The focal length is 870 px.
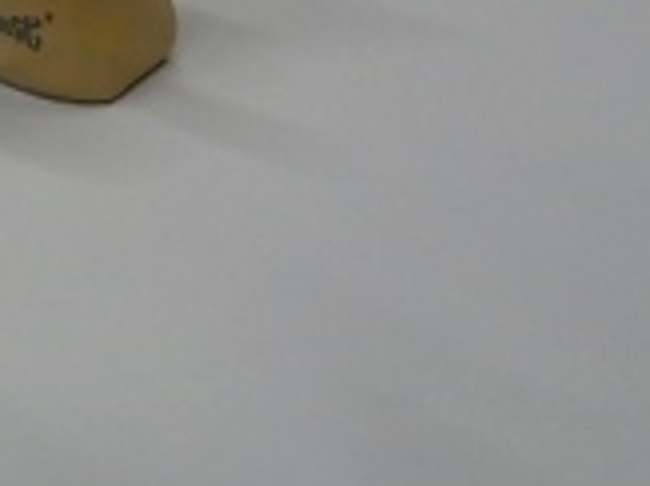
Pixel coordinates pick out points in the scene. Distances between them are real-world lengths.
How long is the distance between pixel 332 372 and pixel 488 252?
2.67 inches

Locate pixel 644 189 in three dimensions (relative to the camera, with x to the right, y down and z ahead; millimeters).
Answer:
(103, -18, 294)

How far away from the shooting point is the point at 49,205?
28.0cm

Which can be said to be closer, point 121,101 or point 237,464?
point 237,464

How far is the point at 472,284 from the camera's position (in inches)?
10.12

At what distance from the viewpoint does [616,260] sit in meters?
0.267

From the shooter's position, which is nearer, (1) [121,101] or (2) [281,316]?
(2) [281,316]

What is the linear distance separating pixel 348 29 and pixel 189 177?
0.123 metres

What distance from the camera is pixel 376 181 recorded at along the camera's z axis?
0.294 metres

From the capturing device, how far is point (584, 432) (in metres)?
0.219

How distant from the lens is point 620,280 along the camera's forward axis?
26.0 centimetres

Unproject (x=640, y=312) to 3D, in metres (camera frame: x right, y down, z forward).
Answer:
(0.086, 0.019, 0.251)

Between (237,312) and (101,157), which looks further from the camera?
(101,157)

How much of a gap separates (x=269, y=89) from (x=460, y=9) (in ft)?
0.360

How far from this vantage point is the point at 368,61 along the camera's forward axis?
35.7 centimetres

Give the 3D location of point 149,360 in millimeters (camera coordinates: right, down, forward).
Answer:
(-47, 31, 231)

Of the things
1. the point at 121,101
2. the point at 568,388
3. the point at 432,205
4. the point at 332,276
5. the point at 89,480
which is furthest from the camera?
the point at 121,101

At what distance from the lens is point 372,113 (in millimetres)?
327

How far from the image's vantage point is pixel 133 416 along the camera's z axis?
0.714 ft

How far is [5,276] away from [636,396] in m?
0.177

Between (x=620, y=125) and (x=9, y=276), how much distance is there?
21.9 centimetres

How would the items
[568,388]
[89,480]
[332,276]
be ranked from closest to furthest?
[89,480] → [568,388] → [332,276]

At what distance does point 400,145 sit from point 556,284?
8.0 centimetres
